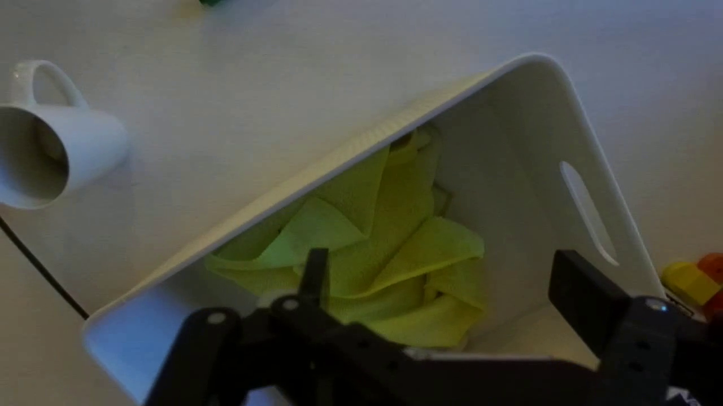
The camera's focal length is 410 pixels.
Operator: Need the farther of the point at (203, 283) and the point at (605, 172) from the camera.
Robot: the point at (203, 283)
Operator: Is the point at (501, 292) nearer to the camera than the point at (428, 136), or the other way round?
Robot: the point at (428, 136)
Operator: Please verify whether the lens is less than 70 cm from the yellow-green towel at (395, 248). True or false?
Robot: true
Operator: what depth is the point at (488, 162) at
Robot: 42.1 cm
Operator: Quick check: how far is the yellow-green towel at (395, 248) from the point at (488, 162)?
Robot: 13.5 cm
